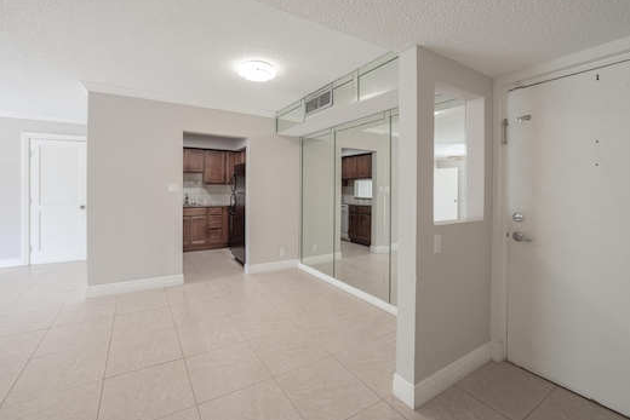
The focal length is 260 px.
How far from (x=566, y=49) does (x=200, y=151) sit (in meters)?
5.70

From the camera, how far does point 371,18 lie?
136 cm

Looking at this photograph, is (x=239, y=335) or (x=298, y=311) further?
(x=298, y=311)

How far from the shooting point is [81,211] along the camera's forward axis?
4.27 m

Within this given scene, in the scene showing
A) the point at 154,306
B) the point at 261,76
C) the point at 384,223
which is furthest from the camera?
the point at 384,223

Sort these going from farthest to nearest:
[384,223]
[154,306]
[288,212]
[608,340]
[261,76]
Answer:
[288,212] → [384,223] → [154,306] → [261,76] → [608,340]

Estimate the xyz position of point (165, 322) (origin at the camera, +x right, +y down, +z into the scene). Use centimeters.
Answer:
(-153, 112, 252)

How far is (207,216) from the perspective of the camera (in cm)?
559

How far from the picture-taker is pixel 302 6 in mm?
1232

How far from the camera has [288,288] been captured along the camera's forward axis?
3580 mm

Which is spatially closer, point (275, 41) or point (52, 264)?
point (275, 41)

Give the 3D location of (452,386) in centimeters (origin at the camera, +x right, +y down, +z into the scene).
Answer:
(92, 121, 200)

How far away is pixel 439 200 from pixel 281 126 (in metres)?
4.19

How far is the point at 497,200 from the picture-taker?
2231 mm

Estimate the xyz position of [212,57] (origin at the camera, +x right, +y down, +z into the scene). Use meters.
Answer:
(-0.96, -1.41, 2.18)

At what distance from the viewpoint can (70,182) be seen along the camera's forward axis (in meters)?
4.14

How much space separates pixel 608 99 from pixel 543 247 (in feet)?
3.36

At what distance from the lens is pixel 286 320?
2720 millimetres

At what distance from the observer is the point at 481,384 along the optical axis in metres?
2.04

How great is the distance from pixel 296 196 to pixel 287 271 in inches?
49.6

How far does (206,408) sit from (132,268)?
2.36 metres

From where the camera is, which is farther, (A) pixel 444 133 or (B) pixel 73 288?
(A) pixel 444 133

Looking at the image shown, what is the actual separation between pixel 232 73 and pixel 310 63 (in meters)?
0.85
